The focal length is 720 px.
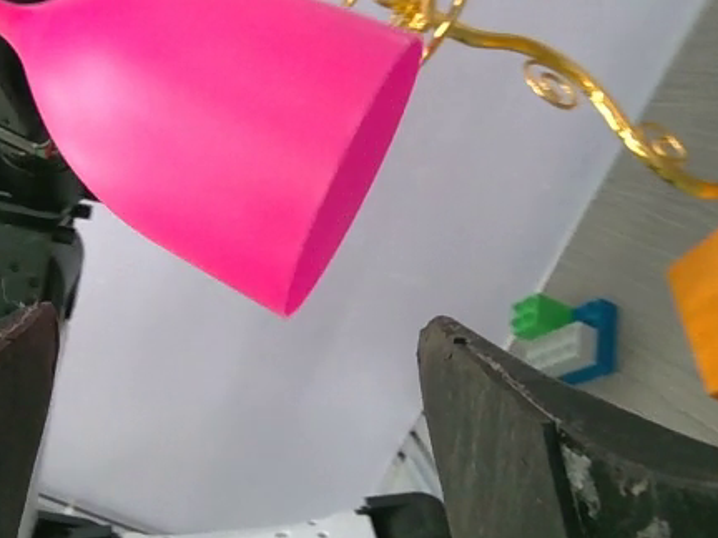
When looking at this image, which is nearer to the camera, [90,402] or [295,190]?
[295,190]

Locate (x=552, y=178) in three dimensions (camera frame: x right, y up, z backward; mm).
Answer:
(206, 99, -820)

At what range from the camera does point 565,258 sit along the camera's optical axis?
0.76 metres

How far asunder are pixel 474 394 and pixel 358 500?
0.81 metres

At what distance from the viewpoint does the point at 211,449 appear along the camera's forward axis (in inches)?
32.29

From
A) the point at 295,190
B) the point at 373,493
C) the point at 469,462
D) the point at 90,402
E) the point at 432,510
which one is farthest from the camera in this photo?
the point at 373,493

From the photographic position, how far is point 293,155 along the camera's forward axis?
0.16 m

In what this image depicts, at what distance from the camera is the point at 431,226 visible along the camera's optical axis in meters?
0.81

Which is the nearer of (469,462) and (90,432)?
(469,462)

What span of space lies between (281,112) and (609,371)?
1.741ft

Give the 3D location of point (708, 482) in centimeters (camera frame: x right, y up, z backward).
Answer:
(3.0, -1.9, -6.9)

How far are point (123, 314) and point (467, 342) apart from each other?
2.259 feet

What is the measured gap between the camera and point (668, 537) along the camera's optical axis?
0.07 metres

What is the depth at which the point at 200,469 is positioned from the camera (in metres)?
0.82

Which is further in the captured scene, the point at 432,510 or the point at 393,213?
the point at 393,213

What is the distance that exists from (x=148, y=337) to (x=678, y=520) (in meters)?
0.75

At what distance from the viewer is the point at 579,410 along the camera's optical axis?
0.10 m

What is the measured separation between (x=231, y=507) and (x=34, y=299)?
0.53 metres

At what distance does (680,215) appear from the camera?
2.095 ft

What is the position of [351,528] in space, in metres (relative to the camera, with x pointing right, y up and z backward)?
(-0.008, -0.189, -0.532)

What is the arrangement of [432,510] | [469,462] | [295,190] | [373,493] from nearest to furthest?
[469,462]
[295,190]
[432,510]
[373,493]

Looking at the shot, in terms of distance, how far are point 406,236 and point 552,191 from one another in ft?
0.54

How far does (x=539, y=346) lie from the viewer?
660 millimetres
